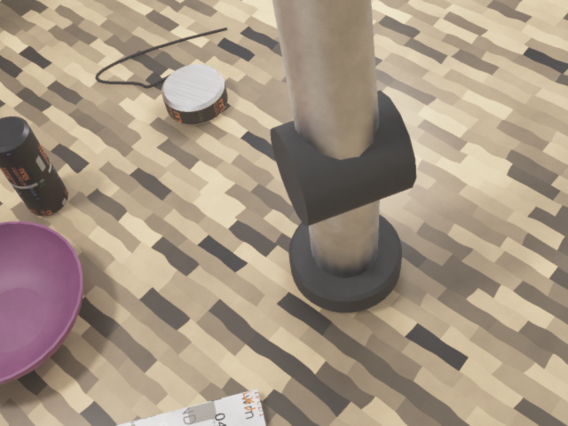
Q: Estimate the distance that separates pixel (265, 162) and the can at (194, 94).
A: 0.134 m
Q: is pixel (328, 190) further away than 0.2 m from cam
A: yes
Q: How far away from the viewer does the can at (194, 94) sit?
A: 0.907 m
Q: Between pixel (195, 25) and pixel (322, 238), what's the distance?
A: 0.494 m
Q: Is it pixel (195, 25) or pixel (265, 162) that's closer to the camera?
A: pixel (265, 162)
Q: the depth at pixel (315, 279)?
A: 0.739 m
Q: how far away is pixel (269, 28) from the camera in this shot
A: 1.016 m
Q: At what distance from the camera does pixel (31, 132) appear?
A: 0.775 m
